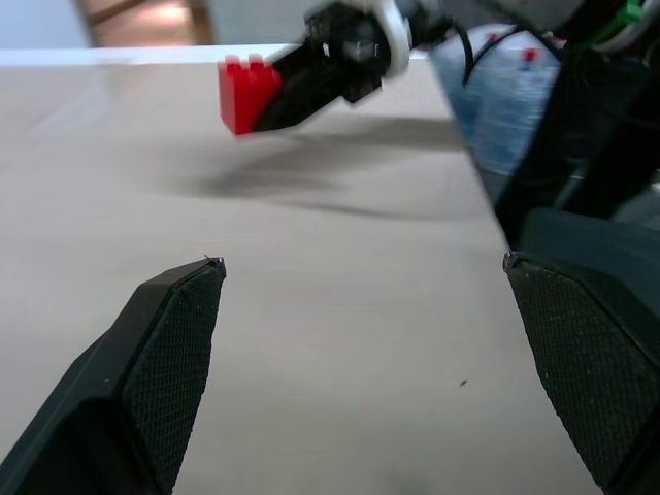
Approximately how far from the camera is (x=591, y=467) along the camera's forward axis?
0.071m

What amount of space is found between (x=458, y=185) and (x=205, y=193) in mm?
177

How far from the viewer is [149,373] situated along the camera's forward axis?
0.206 feet

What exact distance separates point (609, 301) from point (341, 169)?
0.246 m

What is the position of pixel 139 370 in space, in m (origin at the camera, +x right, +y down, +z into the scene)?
(-0.029, 0.018, 0.061)

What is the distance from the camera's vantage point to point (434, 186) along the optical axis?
28.5cm

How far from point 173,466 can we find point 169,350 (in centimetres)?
2.0

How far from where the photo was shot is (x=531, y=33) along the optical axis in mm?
307

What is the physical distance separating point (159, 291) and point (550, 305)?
78 millimetres

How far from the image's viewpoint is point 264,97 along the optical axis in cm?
25.9

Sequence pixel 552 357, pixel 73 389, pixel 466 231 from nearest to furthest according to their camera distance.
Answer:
pixel 73 389, pixel 552 357, pixel 466 231

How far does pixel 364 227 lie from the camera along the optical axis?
0.251 meters

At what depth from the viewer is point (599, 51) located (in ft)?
1.058

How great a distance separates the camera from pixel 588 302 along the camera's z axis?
72 mm

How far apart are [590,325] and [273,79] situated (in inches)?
9.25

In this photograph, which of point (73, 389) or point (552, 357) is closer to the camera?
point (73, 389)

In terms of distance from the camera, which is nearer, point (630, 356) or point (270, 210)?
point (630, 356)

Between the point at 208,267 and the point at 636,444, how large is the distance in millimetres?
86

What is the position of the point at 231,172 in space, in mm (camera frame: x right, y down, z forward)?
(-73, -57, 302)

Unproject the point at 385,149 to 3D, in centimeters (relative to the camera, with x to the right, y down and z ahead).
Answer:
(4.4, -8.0, 32.5)

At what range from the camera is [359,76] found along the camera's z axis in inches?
10.76

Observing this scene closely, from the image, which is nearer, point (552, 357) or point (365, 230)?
point (552, 357)

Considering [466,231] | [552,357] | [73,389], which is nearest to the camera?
[73,389]
